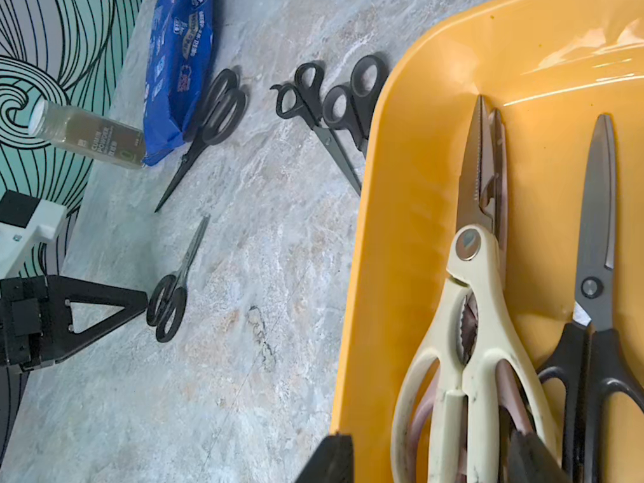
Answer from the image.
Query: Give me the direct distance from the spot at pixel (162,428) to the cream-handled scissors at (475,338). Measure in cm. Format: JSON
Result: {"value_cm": 33.5}
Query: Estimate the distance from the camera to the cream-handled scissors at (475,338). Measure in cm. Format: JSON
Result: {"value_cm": 19.1}
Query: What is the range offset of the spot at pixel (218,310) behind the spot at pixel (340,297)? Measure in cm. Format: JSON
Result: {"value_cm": 10.4}
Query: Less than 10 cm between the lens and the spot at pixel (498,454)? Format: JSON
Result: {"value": false}
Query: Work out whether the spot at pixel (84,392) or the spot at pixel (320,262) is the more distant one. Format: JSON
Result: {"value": "spot at pixel (84,392)"}
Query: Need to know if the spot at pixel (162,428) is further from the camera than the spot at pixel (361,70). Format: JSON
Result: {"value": true}
